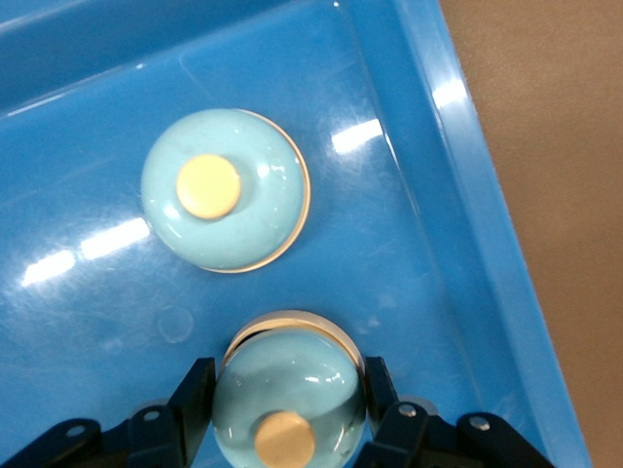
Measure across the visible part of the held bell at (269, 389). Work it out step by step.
Actual span: about 5.3 cm
Opposite edges: (215, 389), (363, 389)
Span in pixels = 363 - 215 = 148 px
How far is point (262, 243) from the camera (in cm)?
13.0
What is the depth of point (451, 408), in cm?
16.6
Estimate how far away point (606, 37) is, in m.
0.16
